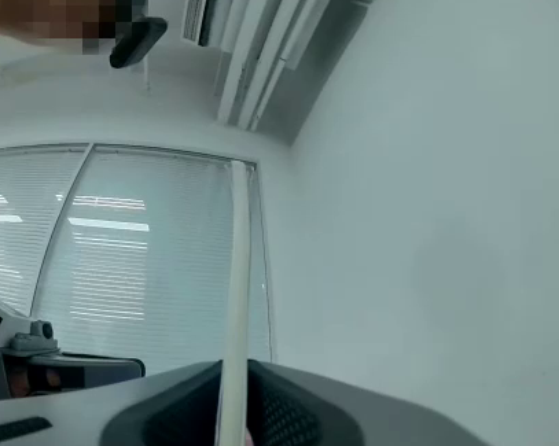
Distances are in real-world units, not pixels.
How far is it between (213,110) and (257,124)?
0.361 m

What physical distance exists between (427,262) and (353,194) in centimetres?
44.0

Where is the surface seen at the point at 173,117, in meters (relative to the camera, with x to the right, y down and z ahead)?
(-0.697, -0.770, 1.289)

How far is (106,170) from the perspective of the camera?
903 millimetres

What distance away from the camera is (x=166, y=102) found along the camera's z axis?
1355 mm

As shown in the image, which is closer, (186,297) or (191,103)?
(186,297)

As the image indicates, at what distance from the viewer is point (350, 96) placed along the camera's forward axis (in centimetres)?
96.9

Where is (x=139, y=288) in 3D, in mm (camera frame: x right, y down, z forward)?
(-577, 261, 702)

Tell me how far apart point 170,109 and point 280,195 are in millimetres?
1030

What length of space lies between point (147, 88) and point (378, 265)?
1.885 meters

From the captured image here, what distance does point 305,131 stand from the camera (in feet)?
4.539

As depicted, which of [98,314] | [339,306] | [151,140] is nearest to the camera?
[98,314]

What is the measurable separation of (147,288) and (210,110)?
1.377 metres

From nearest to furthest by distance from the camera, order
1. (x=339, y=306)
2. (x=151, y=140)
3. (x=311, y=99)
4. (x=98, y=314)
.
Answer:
(x=98, y=314), (x=339, y=306), (x=151, y=140), (x=311, y=99)

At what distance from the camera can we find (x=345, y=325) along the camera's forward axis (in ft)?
2.702

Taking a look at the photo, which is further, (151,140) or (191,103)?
(191,103)

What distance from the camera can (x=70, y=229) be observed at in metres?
0.670

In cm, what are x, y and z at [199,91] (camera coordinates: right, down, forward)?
(-61.8, -114.9, 158.3)

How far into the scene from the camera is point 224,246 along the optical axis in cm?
97.2

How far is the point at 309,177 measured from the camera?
4.218 feet

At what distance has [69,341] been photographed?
1.502ft

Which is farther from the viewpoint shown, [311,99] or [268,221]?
[311,99]

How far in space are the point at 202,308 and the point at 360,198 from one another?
2.682ft
